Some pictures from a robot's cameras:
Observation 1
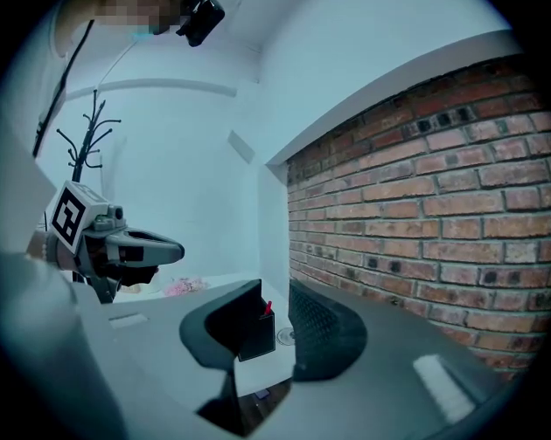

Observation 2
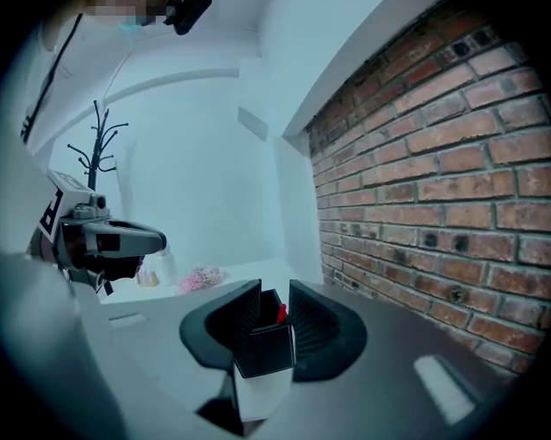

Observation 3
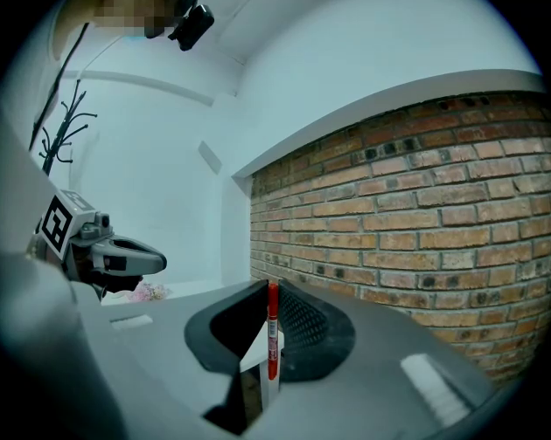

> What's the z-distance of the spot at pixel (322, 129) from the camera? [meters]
0.394 metres
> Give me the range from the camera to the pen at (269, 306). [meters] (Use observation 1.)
0.238 metres
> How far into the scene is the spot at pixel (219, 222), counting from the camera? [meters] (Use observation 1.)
0.755 metres
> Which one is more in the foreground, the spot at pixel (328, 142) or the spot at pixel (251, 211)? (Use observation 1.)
The spot at pixel (328, 142)
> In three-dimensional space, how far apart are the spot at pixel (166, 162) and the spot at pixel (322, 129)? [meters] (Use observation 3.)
0.879 metres
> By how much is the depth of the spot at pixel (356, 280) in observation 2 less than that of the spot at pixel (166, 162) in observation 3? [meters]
0.209 metres
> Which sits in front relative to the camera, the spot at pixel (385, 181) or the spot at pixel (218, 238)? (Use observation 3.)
The spot at pixel (385, 181)
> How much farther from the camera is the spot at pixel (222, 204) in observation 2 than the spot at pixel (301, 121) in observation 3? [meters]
0.302 metres
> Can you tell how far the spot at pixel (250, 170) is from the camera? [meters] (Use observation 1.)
0.813 metres
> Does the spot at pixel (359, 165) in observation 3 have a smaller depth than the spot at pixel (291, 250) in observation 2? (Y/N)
Y
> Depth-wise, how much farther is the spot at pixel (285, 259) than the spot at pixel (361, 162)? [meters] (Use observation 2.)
0.275 metres
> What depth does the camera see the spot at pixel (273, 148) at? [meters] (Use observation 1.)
0.652 metres
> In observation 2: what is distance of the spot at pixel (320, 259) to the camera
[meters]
0.667 metres
